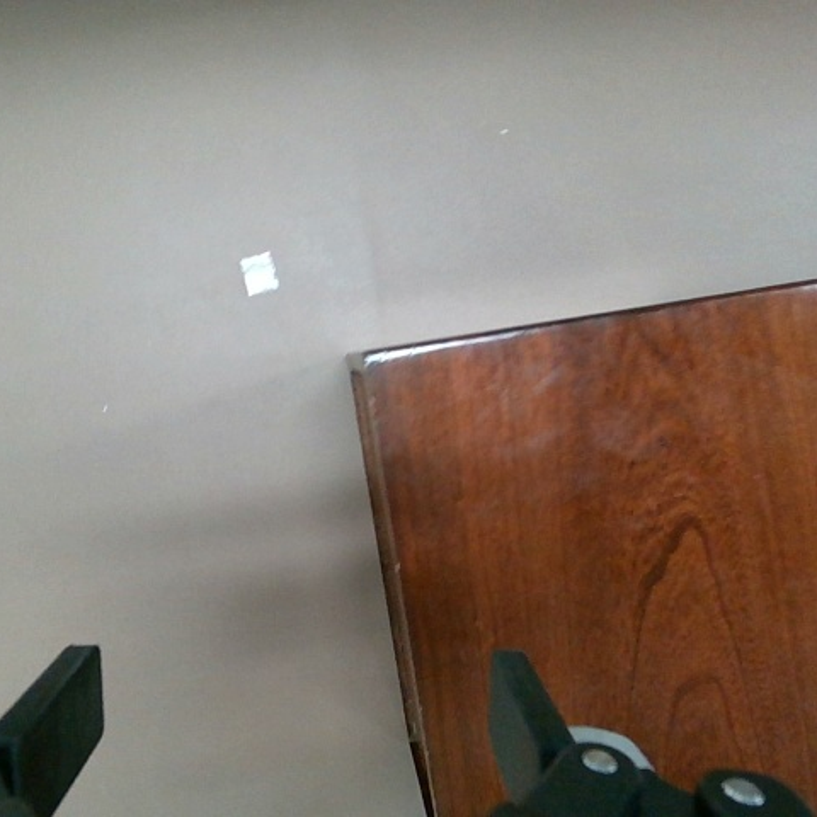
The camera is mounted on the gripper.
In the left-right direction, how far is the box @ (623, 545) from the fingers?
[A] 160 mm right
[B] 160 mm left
A
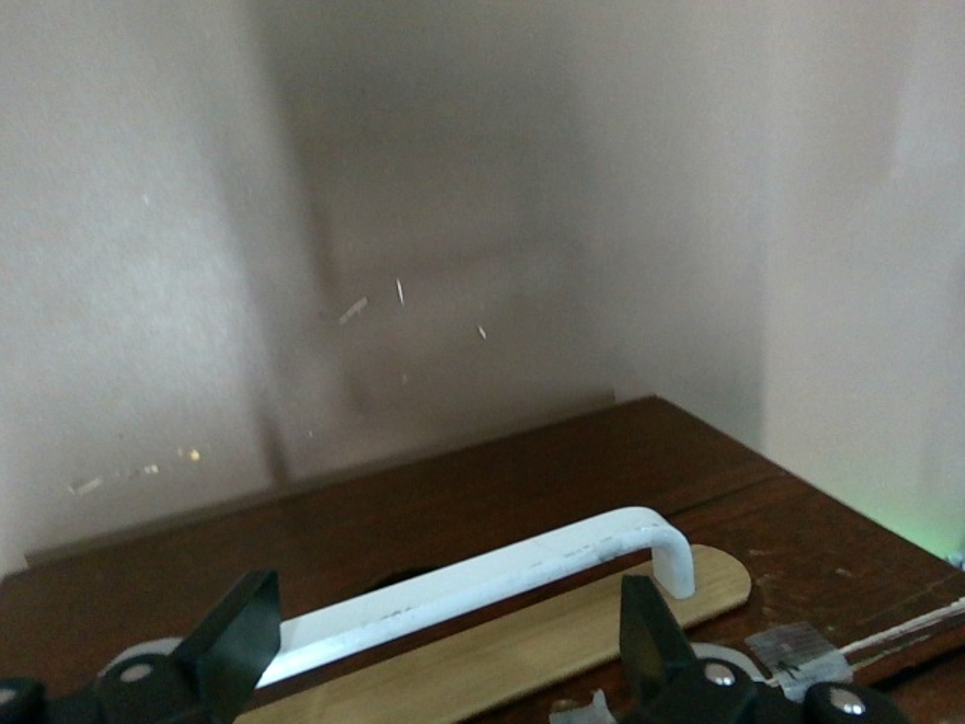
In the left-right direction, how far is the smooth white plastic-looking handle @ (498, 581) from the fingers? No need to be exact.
13 mm right.
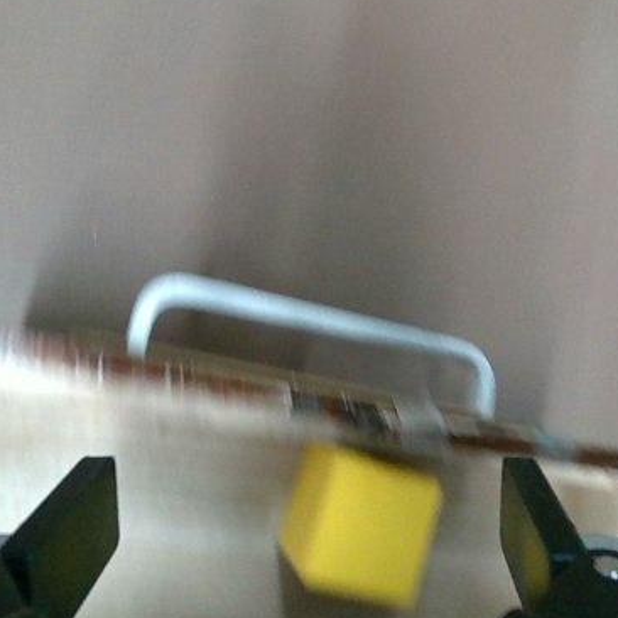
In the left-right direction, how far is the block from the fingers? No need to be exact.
15 mm right.
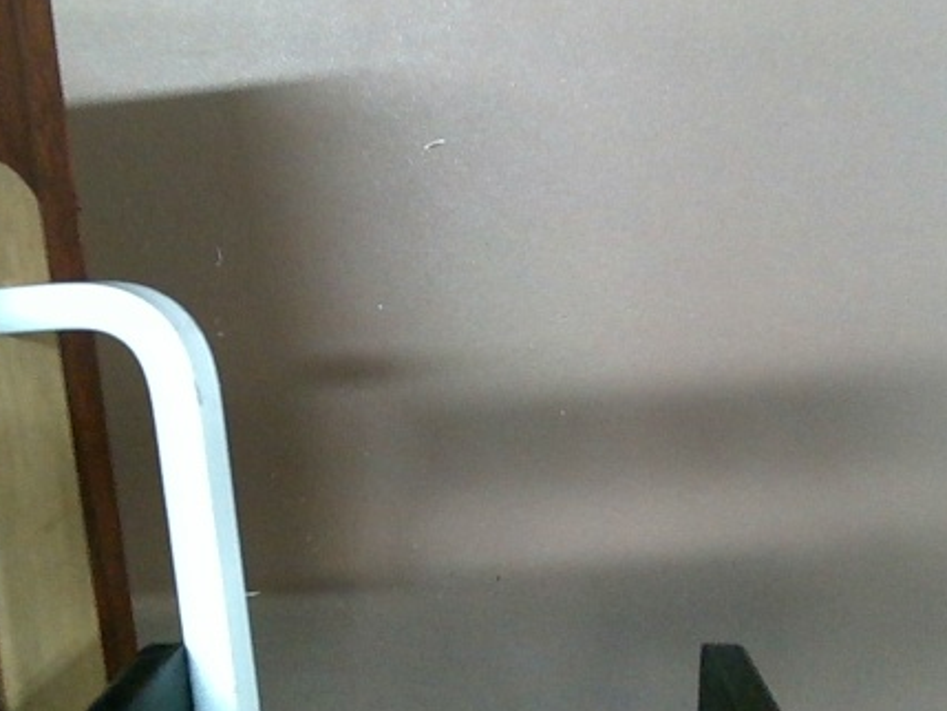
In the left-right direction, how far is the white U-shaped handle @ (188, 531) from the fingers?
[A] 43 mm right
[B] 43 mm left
B
